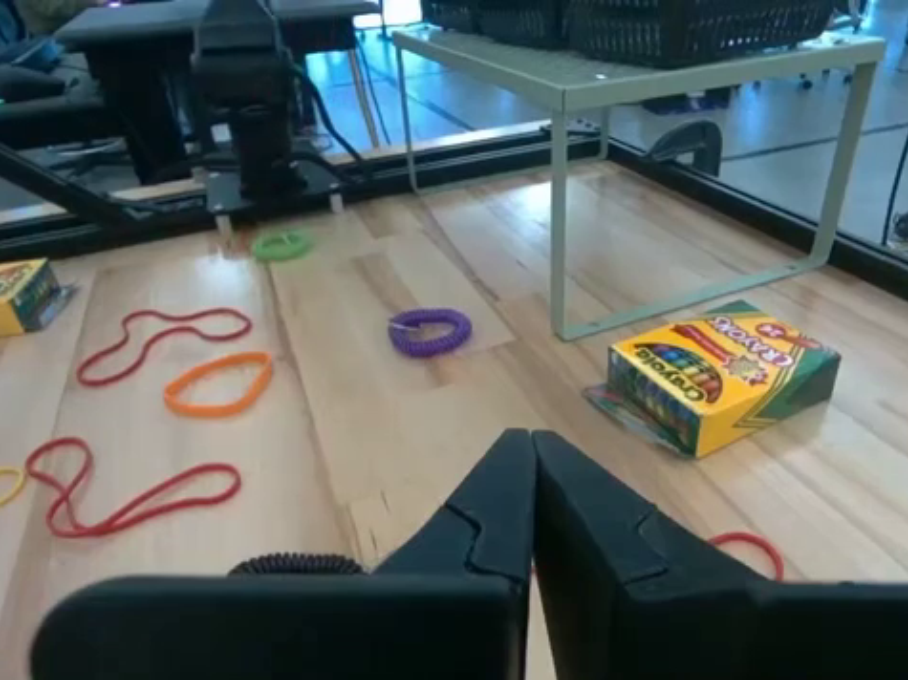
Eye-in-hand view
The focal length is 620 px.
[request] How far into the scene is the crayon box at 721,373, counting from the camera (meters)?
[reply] ~0.313 m
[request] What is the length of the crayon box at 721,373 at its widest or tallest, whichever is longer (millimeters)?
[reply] ~107 mm
